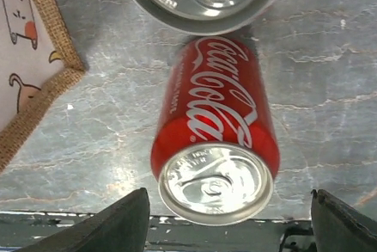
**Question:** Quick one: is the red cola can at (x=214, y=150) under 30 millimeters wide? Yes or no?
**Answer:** No.

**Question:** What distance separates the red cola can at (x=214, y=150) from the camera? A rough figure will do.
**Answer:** 144 millimeters.

